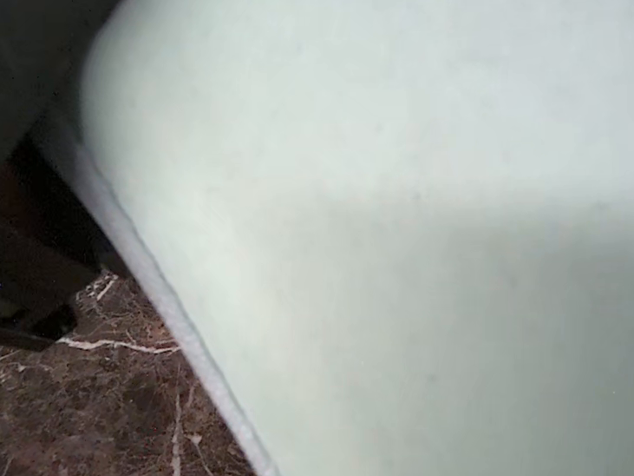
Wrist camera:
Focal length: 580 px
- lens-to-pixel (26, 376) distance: 46.9 centimetres.
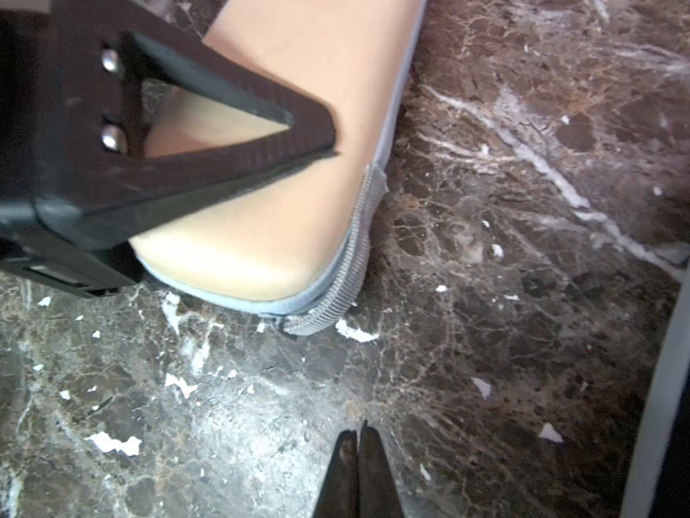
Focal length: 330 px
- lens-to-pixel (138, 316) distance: 18.1 centimetres.
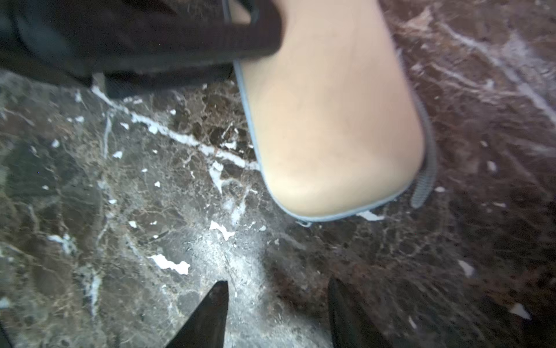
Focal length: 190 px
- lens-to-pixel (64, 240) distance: 15.8 centimetres.
